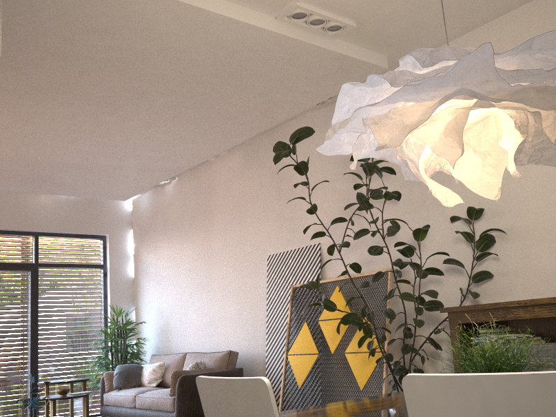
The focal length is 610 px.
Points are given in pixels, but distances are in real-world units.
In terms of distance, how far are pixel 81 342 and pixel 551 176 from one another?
25.0ft

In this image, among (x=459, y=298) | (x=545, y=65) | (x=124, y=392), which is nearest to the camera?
(x=545, y=65)

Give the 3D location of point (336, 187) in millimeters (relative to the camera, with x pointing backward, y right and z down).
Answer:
(-6583, 631, -229)

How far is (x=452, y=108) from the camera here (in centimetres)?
209

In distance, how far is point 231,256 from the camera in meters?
8.05

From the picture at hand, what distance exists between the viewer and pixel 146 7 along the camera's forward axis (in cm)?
443

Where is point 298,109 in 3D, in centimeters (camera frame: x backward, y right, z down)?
(-659, 22, -106)

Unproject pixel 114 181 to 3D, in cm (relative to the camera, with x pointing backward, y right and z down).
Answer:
(-890, -238, -39)

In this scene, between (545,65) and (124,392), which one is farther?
(124,392)

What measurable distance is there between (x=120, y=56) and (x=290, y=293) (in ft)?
10.6

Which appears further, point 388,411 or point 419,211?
point 419,211

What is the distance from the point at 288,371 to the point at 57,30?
406cm

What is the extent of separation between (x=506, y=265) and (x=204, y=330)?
471 centimetres

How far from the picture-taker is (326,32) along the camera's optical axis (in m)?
5.17

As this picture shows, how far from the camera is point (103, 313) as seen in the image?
9956mm

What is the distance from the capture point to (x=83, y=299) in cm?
986

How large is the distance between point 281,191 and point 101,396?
3.88 meters

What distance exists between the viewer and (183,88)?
5853 mm

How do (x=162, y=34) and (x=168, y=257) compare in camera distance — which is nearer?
(x=162, y=34)

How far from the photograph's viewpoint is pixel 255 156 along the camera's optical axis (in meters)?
7.79

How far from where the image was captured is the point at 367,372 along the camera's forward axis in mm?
5655

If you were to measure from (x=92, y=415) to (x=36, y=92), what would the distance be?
5787 millimetres

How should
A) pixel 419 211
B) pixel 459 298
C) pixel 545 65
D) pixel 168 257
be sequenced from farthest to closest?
pixel 168 257 > pixel 419 211 > pixel 459 298 > pixel 545 65
